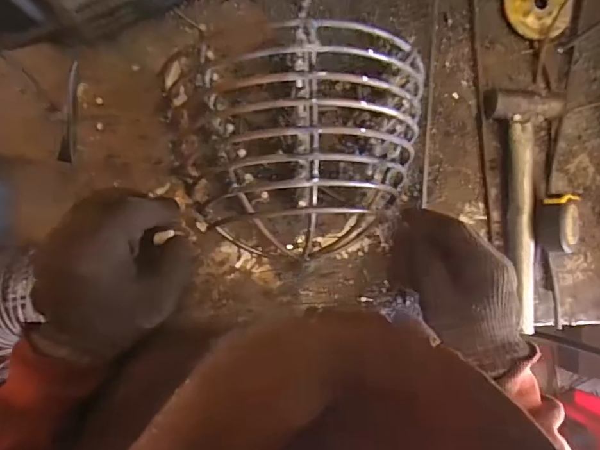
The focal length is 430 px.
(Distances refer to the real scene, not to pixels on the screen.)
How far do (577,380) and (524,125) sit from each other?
1248 millimetres

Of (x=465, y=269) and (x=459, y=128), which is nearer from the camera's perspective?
(x=465, y=269)

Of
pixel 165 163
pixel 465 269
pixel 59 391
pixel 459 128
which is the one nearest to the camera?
pixel 59 391

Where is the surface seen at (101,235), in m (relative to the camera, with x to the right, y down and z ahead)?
(-0.146, 0.008, 0.317)

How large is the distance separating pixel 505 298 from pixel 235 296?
0.24 metres

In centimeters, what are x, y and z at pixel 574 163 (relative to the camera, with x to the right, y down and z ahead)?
(29.6, -6.7, 46.3)

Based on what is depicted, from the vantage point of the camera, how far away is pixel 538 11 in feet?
1.46

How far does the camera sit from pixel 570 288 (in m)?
0.46

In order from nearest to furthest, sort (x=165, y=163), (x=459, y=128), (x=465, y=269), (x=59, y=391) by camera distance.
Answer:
(x=59, y=391), (x=465, y=269), (x=165, y=163), (x=459, y=128)

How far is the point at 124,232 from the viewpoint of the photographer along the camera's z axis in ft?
1.08

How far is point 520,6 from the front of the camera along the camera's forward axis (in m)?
0.45

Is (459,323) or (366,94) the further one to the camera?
(366,94)

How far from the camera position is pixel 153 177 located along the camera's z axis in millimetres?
406

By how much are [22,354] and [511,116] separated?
1.571ft

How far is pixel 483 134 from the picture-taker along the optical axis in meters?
0.45

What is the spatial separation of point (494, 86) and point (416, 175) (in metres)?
0.13

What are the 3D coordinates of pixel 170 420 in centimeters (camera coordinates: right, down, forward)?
(-4.8, 7.3, 15.9)

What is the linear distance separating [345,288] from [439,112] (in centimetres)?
20.9

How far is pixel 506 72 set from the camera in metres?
0.45

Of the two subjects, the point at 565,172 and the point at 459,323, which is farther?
the point at 565,172

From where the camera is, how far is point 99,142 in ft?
1.29

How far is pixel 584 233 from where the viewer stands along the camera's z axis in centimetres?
46.5

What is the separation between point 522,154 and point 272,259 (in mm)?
273
